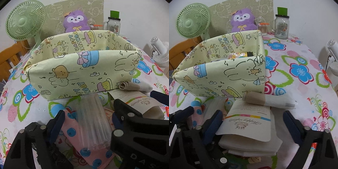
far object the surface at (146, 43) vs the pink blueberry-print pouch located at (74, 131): the surface at (146, 43)
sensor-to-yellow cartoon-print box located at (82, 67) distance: 4.1 inches
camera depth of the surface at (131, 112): 2.7 inches
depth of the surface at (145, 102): 3.3 inches
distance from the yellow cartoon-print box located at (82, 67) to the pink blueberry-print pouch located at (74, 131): 3.7 inches
